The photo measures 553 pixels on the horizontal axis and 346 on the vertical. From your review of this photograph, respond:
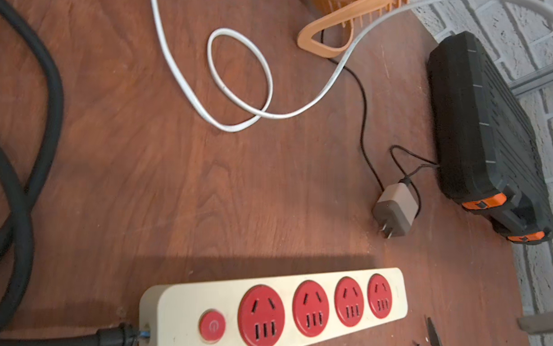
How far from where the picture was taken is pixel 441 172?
48.0 cm

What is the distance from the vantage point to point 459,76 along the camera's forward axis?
49.7 cm

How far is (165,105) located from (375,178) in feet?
0.813

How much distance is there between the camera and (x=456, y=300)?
422 mm

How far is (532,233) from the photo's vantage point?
1.844 ft

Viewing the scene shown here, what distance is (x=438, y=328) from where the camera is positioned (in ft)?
1.214

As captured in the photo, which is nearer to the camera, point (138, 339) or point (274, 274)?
point (138, 339)

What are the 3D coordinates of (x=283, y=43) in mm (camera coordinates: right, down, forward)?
(6, -115, 307)

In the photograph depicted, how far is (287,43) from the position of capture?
0.311 m

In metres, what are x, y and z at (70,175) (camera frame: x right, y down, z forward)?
(-0.109, 0.002, 0.158)

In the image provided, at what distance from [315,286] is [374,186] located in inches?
6.83

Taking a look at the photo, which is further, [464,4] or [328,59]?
[464,4]

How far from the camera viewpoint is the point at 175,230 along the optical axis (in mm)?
186

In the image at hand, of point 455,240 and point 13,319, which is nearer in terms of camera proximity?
point 13,319

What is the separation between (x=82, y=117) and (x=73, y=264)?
0.248 ft

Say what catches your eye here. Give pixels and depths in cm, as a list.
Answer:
- grey adapter [396,210]: 31.9 cm
- red button [212,325]: 15.5 cm

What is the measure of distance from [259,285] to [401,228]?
0.201 meters

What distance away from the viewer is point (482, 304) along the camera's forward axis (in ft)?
1.569
